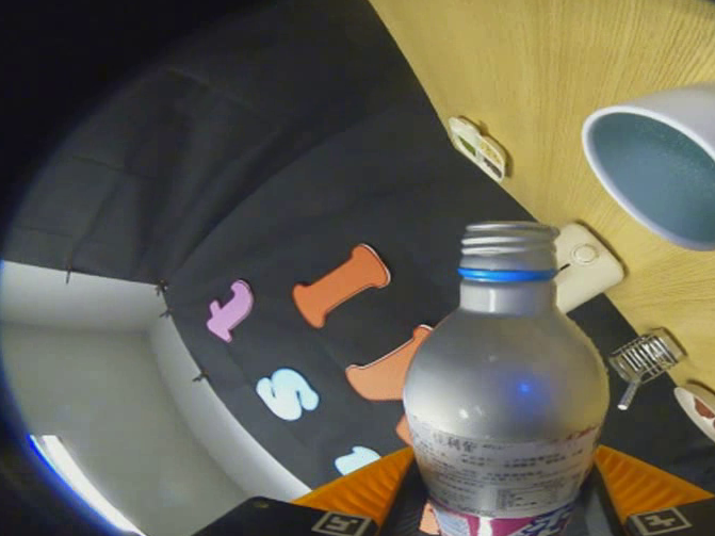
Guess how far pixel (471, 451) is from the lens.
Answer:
7.6 cm.
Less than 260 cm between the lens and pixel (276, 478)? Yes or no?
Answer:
Yes.
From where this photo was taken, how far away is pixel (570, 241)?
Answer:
39.4 cm.
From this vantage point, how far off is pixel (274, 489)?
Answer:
119.6 cm.
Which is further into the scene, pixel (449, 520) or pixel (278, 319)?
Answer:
Pixel (278, 319).
